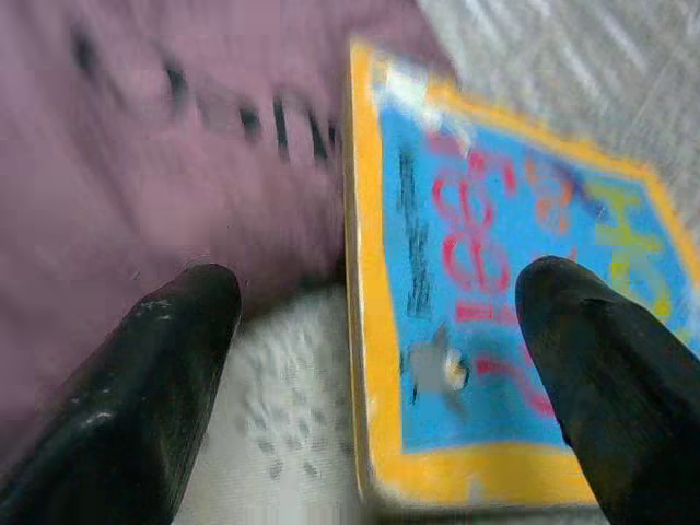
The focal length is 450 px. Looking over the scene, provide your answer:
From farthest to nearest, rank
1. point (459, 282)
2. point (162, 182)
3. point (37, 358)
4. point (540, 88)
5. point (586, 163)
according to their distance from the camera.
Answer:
point (540, 88) → point (586, 163) → point (459, 282) → point (162, 182) → point (37, 358)

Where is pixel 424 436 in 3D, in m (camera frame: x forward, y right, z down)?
(0.099, 0.016, 0.039)

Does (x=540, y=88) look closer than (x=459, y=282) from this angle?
No

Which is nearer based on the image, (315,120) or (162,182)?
(162,182)

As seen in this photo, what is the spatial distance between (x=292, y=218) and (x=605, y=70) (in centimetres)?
27.9

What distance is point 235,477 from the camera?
102 mm

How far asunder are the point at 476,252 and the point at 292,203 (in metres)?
0.06

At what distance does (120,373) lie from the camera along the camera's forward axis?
0.06m

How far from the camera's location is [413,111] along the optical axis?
0.15m

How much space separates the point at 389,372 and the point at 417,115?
0.305 feet

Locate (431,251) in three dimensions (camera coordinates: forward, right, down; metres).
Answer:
(0.126, 0.023, -0.003)

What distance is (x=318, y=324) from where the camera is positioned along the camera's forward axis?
0.13 metres

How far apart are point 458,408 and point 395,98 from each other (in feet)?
0.34

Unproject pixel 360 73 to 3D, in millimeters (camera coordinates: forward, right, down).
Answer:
(152, 3, -65)

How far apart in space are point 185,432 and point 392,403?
4.7 cm

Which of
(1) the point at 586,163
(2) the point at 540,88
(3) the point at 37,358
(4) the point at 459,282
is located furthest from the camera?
(2) the point at 540,88

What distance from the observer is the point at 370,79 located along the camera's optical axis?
153 millimetres

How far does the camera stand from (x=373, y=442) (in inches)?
3.78

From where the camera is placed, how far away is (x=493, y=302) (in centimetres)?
12.5

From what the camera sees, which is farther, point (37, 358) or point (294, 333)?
point (294, 333)

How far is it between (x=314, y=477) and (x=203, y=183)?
7.6cm

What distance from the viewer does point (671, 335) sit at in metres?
0.07

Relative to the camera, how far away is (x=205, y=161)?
0.351 ft
